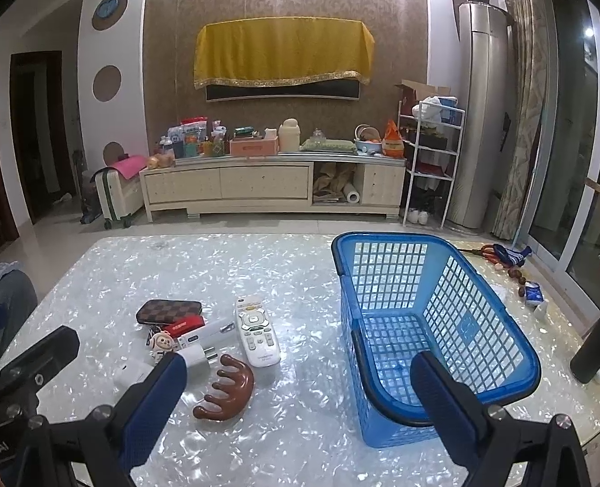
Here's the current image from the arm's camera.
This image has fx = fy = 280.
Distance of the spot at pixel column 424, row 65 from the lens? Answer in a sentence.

The camera's distance to the spot at pixel column 424, row 65 comes out to 1.60 m.

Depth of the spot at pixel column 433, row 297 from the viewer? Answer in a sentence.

The spot at pixel column 433, row 297 has a depth from the camera of 0.40 m.

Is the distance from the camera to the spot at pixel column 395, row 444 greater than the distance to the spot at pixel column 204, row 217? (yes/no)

No.

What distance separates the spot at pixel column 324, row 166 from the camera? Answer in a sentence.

The image puts the spot at pixel column 324, row 166 at a depth of 1.89 m.

